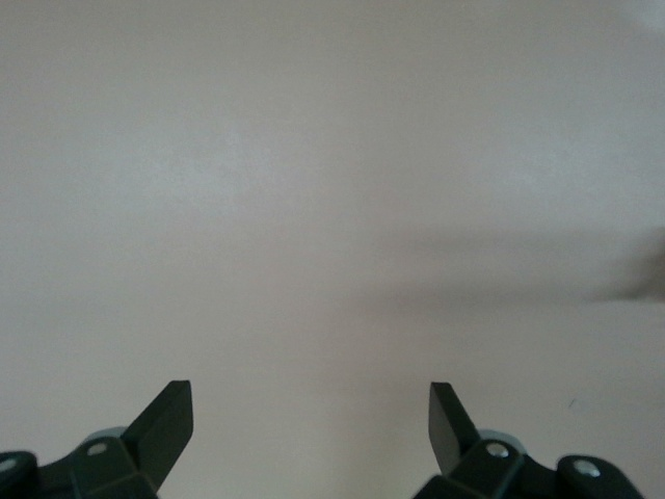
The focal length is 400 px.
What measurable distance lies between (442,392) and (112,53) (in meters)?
0.665

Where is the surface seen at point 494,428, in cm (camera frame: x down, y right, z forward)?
(28.9, 26.2, 66.1)

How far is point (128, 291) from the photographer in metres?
0.631

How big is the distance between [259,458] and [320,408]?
139mm

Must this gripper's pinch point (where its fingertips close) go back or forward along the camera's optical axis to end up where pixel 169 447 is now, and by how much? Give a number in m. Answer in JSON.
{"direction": "back", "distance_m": 0.031}

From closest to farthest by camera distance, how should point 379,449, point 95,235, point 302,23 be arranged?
point 302,23 → point 95,235 → point 379,449

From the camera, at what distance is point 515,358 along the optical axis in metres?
0.645

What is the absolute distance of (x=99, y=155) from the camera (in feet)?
1.977

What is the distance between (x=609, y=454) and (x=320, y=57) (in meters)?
0.788

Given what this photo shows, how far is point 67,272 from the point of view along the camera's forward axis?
0.627 m

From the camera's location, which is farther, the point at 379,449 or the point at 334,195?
the point at 379,449

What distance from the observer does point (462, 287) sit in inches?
24.78

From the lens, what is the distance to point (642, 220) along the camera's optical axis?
0.614m

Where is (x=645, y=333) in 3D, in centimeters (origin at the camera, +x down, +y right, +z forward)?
(12.7, 49.6, 63.8)

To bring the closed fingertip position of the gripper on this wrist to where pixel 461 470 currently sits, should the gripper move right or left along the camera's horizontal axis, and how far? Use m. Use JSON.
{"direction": "right", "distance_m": 0.042}

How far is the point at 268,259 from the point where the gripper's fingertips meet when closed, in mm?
472

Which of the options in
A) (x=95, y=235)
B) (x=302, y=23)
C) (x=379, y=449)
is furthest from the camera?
(x=379, y=449)

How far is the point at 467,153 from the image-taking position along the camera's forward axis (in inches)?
23.66

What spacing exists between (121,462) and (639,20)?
78.3cm

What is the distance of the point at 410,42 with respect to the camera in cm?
57.9

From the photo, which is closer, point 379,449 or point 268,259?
point 268,259

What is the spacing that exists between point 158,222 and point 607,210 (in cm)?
68.9

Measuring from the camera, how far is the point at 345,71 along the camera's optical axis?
585 millimetres

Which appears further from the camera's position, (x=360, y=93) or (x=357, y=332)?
(x=357, y=332)

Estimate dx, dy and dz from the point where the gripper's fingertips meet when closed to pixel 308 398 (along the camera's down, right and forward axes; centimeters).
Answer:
(17.4, -3.5, 49.1)

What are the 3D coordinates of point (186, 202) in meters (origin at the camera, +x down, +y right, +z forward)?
(-0.079, -0.227, 0.612)

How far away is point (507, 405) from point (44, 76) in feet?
2.878
